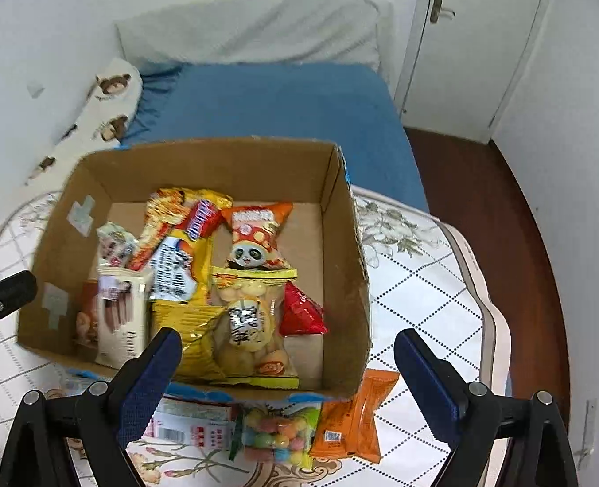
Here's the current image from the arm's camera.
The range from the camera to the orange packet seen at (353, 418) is 23 centimetres.
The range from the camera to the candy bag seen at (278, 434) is 23 centimetres.
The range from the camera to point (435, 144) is 172 centimetres.
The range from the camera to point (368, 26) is 112 centimetres.
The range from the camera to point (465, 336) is 29 centimetres.
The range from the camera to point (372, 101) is 112 centimetres.
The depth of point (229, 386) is 24 centimetres.
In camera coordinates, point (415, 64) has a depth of 136 centimetres.
